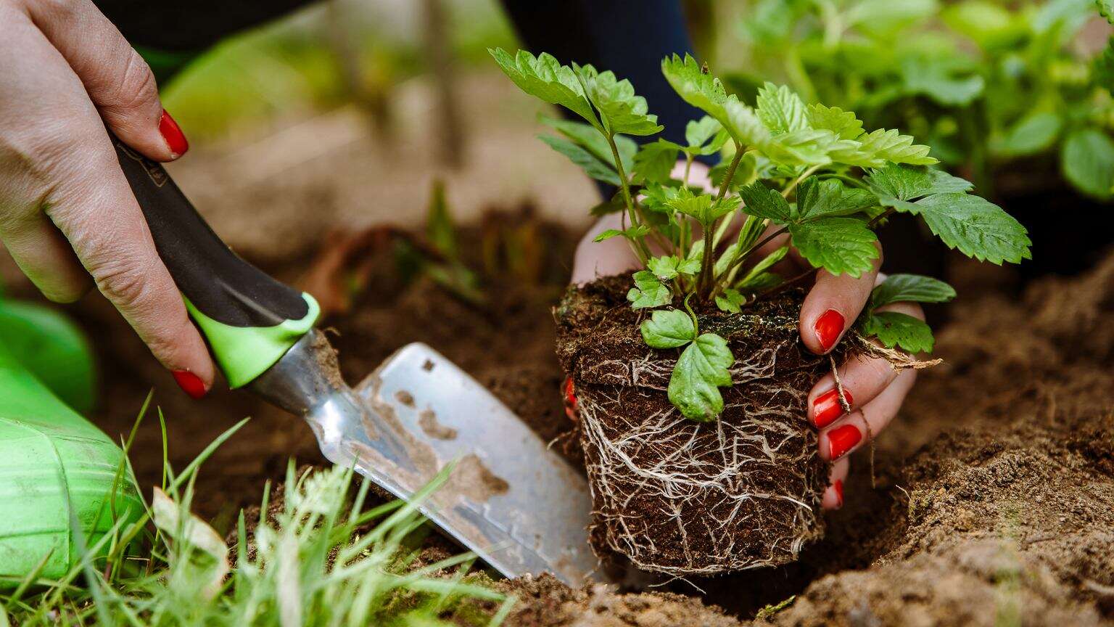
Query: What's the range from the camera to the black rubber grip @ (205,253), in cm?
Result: It's about 39.5 centimetres away.
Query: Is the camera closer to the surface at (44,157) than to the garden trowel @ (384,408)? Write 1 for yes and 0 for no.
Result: 1
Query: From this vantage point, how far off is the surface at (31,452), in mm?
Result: Approximately 369 millimetres.
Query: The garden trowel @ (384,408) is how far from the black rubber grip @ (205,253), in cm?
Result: Roughly 9.6 centimetres.
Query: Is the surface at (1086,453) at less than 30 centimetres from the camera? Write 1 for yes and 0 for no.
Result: 0
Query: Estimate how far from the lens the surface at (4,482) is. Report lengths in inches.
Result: Maybe 14.1 inches.
